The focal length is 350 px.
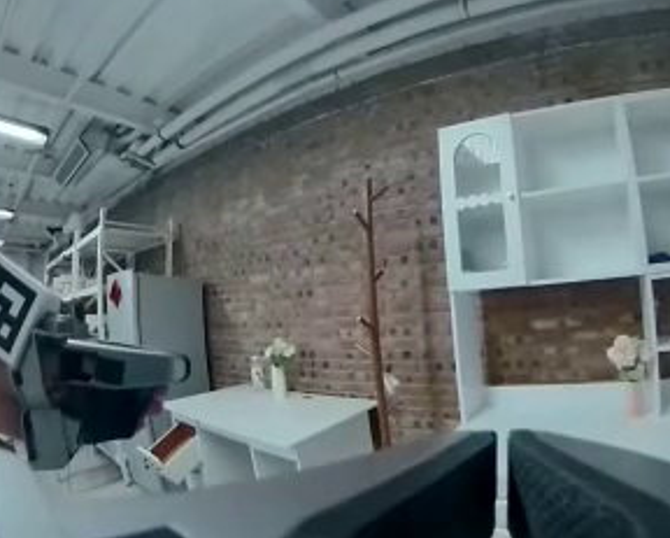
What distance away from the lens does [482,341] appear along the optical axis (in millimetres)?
1450

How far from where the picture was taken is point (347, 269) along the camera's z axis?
6.509 ft

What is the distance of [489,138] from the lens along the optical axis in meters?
1.158

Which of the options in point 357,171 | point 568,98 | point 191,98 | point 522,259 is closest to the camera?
point 522,259

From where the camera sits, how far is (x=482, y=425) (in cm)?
113.3

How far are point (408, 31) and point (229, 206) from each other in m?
1.793

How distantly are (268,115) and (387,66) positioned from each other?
3.268ft

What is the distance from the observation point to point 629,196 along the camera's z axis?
2.758ft

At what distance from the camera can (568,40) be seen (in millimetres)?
1227

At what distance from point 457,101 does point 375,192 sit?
63.5 cm

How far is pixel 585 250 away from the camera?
1099 mm

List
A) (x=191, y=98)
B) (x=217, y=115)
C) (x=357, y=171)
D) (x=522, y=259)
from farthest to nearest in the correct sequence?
(x=191, y=98) > (x=217, y=115) > (x=357, y=171) > (x=522, y=259)

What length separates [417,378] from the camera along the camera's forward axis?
5.487 ft

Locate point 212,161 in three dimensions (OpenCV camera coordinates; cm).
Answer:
(-102.5, -84.2, 302.4)

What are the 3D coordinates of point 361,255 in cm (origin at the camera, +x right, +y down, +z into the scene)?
(13.7, -7.3, 192.2)

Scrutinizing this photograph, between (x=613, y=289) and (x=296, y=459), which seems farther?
(x=296, y=459)

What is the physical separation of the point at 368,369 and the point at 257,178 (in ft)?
5.009

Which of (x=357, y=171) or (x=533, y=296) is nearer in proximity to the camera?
(x=533, y=296)

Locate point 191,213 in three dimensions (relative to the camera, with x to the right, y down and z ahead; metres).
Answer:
(-1.220, -0.452, 3.174)

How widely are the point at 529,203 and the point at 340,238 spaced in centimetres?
112.0

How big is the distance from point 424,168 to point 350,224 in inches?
20.52

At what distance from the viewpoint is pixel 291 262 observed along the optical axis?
7.501 feet

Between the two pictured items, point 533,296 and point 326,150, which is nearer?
point 533,296
